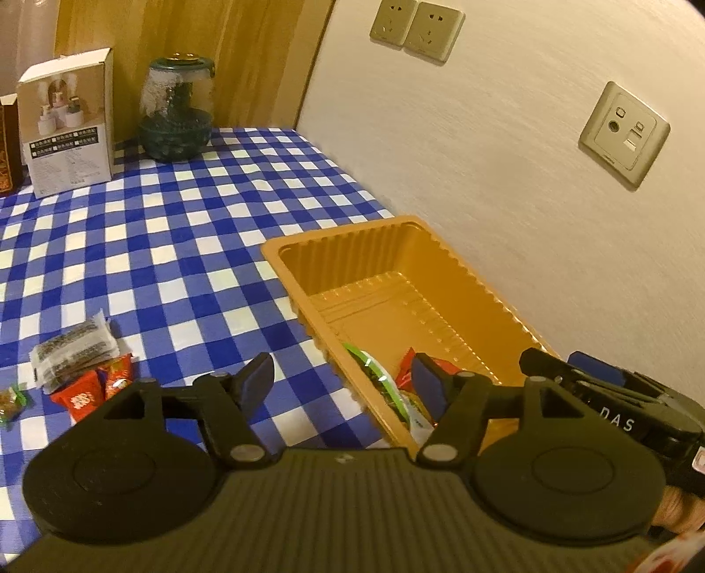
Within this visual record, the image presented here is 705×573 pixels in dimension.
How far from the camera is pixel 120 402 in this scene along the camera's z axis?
73mm

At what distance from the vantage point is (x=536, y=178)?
32.1cm

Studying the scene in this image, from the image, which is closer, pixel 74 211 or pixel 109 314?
pixel 109 314

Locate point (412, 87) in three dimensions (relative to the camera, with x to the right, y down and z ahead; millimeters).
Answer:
(102, -282, 420)

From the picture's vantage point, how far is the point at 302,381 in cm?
26.9

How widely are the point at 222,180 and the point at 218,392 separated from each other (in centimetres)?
43.0

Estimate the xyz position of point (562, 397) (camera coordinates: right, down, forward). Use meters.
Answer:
(0.063, 0.034, 0.075)

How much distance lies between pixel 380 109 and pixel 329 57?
18.6 centimetres

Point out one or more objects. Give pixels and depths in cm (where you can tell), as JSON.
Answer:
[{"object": "red wrapper", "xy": [407, 366]}, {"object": "dark green glass jar", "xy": [176, 110]}, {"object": "desk", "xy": [176, 246], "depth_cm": 33.4}, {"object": "orange tray", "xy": [304, 282]}, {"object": "white carton", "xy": [71, 123]}, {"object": "wall", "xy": [506, 146], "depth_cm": 34.0}]

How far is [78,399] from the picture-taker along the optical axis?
0.164 m

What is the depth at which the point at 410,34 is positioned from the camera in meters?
0.385

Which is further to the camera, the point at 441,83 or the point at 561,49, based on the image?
the point at 441,83

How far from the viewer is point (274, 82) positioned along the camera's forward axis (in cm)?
55.8

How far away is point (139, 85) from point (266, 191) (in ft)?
1.016

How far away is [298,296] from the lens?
0.820 feet

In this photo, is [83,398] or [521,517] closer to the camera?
[521,517]

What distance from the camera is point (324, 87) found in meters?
0.570

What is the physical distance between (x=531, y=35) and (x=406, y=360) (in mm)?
402
